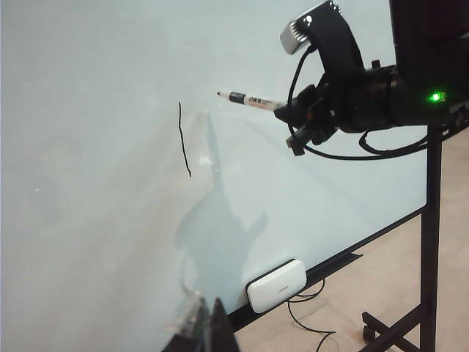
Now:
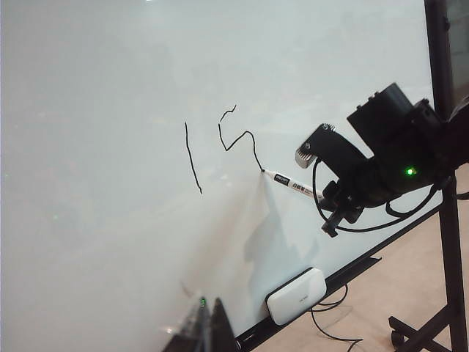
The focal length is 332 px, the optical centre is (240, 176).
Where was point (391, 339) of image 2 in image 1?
[363, 334]
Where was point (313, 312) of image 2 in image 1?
[289, 302]
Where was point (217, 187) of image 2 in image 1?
[206, 172]
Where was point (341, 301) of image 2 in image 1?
[318, 294]
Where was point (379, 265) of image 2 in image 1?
[358, 261]
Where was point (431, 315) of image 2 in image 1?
[404, 313]
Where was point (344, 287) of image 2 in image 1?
[322, 280]
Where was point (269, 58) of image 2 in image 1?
[270, 45]
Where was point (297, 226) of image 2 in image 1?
[283, 217]
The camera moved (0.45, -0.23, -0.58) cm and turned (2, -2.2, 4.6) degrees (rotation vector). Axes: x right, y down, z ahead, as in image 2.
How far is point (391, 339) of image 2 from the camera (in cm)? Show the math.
Match in image 1: (363, 334)
Lens distortion: small
Corrected for the turn = (363, 334) rotated by (-2, 2.2, -4.6) degrees = (393, 340)
Parallax in x = 393 - 391 = 2 px, too small to triangulate
Depth ≈ 128.4 cm
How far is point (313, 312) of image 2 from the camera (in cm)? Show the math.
Match in image 1: (289, 302)
Lens distortion: small
Corrected for the turn = (289, 302) rotated by (-2, 2.2, -4.6) degrees = (314, 311)
Parallax in x = 314 - 313 = 1 px, too small to triangulate
Depth ≈ 156.9 cm
